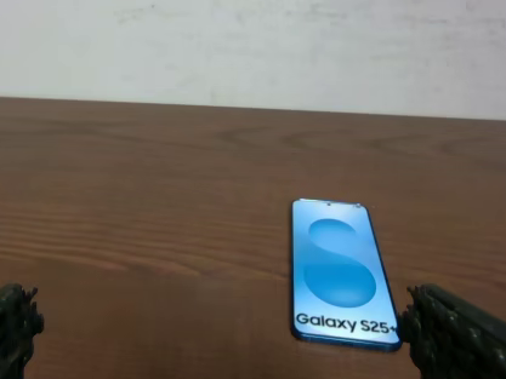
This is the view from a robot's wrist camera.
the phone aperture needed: 3 in.
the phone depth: 11 in.
